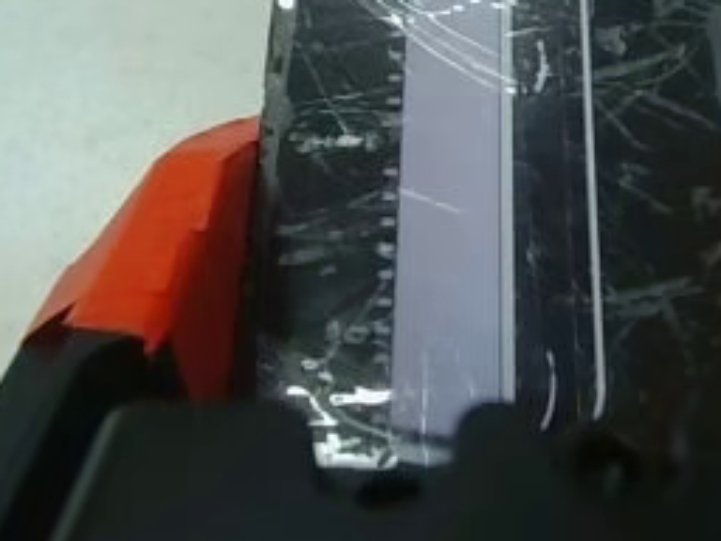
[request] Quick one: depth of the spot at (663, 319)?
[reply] ~9.6cm
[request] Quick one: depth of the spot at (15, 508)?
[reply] ~7.3cm
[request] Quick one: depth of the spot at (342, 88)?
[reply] ~11.3cm
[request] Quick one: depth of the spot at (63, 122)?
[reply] ~13.7cm
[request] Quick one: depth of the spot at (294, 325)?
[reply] ~10.6cm
